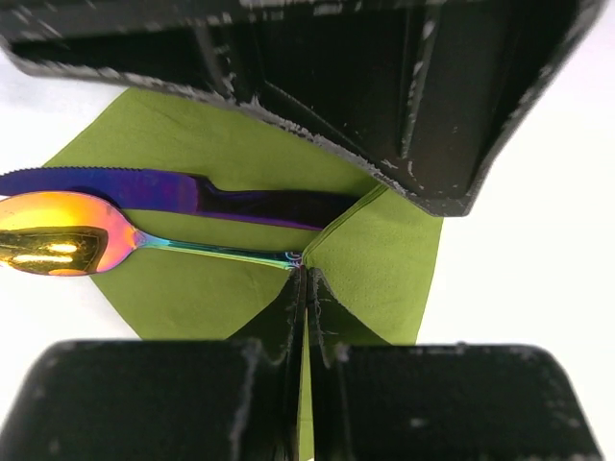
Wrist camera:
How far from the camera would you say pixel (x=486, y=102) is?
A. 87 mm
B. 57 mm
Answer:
A
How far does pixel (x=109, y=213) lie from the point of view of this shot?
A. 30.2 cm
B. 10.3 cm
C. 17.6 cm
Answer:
C
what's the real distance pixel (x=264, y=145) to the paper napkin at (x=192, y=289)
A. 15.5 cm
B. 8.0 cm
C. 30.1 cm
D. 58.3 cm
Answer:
B
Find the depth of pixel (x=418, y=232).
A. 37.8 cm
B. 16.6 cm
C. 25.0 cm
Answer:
B
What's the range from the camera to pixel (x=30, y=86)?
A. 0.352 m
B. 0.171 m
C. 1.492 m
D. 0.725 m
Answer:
B
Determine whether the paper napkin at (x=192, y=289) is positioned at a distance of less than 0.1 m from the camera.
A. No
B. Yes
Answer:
A
